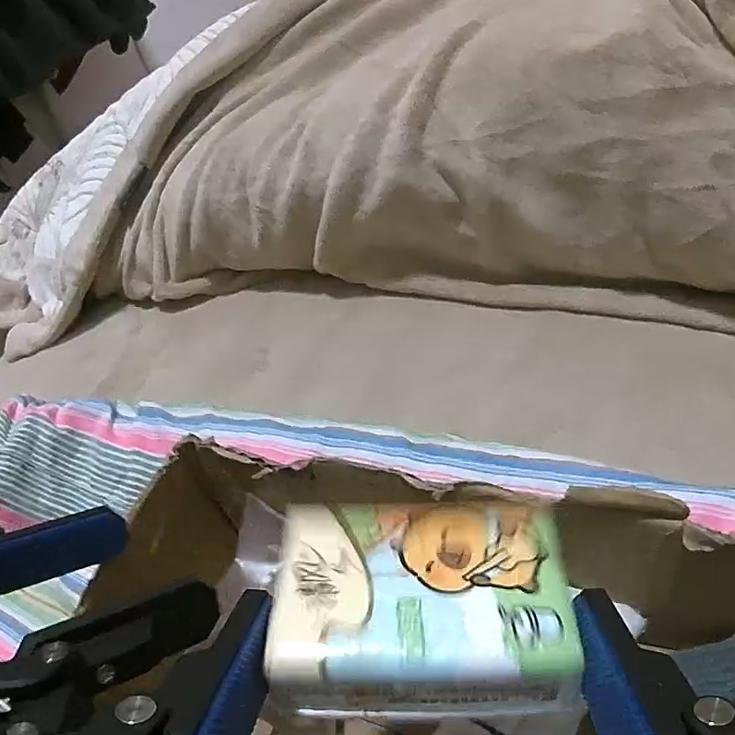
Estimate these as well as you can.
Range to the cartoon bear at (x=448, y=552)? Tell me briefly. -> The distance from the camera to the cartoon bear at (x=448, y=552) is 116 millimetres.
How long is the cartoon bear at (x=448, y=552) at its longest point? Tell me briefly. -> The length of the cartoon bear at (x=448, y=552) is about 29 millimetres.
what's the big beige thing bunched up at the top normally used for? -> It's a blanket, normally used to keep someone warm in bed.
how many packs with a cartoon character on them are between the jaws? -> There is one.
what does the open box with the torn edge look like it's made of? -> It looks like brown cardboard.
